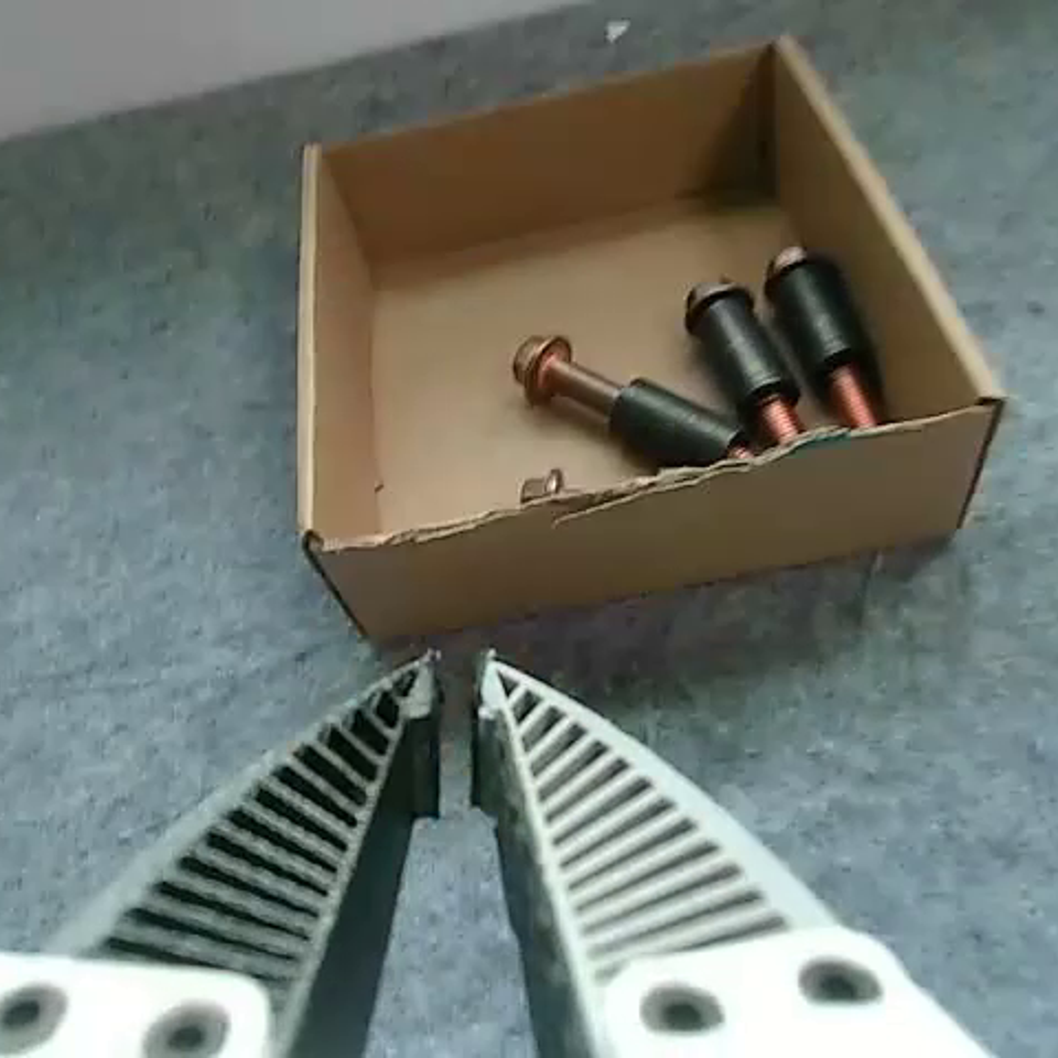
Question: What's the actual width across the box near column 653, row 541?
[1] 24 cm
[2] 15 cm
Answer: [2]

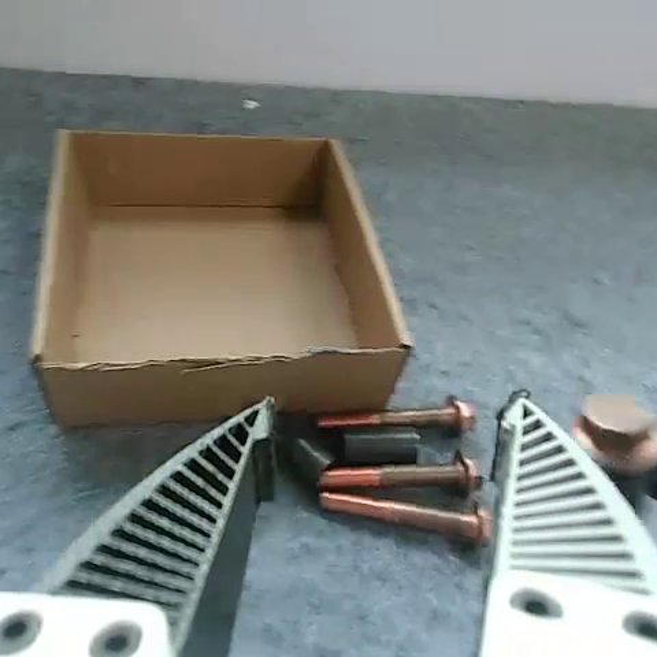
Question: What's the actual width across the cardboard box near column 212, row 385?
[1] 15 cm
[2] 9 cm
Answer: [1]

